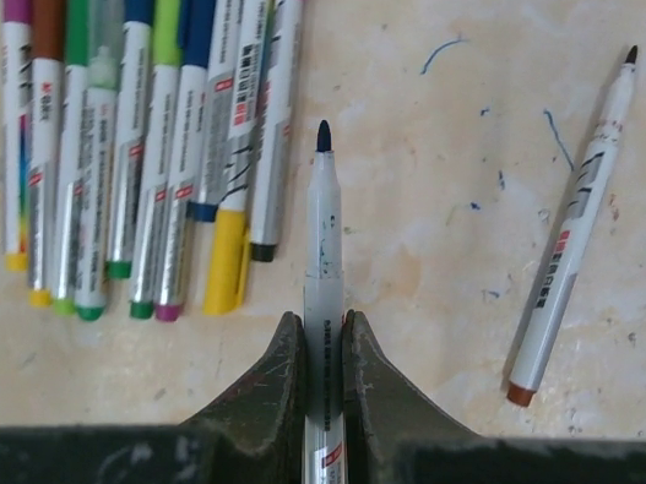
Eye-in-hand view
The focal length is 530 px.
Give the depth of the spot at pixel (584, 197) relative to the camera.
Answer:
Along the camera's viewing axis, the spot at pixel (584, 197) is 18.6 centimeters out.
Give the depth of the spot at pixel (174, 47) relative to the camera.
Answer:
Along the camera's viewing axis, the spot at pixel (174, 47) is 20.6 centimeters out.
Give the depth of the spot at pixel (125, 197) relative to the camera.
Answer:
Along the camera's viewing axis, the spot at pixel (125, 197) is 21.3 centimeters out.
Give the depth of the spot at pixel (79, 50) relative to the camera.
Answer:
Along the camera's viewing axis, the spot at pixel (79, 50) is 21.1 centimeters out.
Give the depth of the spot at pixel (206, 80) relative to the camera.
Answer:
Along the camera's viewing axis, the spot at pixel (206, 80) is 20.6 centimeters out.
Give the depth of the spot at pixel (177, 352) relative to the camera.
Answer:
Along the camera's viewing axis, the spot at pixel (177, 352) is 22.2 centimeters out.
